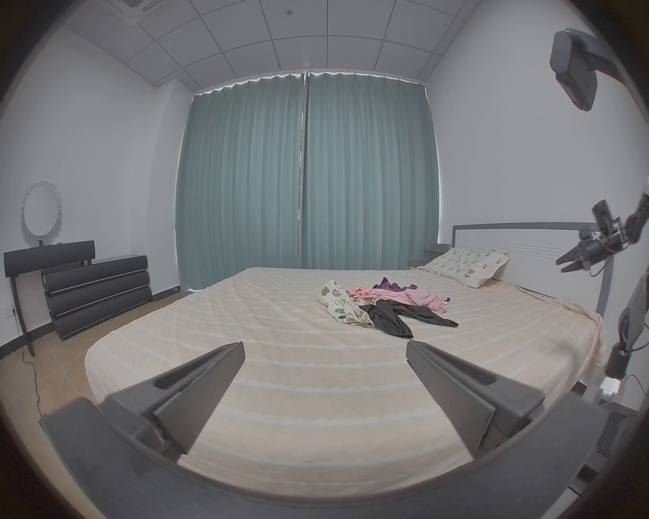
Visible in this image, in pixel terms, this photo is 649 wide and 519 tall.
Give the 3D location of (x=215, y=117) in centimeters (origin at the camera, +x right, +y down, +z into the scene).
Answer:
(-143.0, -187.9, 167.7)

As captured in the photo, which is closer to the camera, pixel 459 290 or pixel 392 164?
pixel 459 290

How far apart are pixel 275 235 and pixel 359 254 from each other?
935 mm

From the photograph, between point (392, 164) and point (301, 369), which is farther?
point (392, 164)

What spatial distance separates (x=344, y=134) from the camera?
1.723m

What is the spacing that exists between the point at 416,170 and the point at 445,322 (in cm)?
189.1

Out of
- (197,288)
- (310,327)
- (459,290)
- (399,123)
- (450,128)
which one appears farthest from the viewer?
(197,288)

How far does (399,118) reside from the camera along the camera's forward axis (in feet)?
5.498

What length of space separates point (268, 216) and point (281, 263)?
1.736ft

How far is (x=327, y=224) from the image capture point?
1.851 m

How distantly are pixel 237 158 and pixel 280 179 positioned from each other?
2.043 feet

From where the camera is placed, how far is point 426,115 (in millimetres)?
1640

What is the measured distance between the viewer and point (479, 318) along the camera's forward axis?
1.774 ft

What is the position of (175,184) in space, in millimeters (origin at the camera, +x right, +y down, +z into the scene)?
(-1941, -984, 1771)

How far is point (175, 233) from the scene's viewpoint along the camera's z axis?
6.133ft

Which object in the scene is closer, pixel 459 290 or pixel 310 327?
pixel 310 327

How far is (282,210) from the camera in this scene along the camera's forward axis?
181.7 centimetres

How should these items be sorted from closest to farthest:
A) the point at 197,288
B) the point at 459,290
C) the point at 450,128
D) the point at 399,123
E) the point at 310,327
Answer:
the point at 310,327 → the point at 459,290 → the point at 450,128 → the point at 399,123 → the point at 197,288

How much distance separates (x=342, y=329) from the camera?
21.30 inches

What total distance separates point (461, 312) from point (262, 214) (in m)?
1.897

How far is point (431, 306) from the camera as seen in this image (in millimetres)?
653

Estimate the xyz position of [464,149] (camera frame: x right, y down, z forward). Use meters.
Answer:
(1.377, -1.084, 1.243)

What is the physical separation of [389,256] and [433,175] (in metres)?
1.131
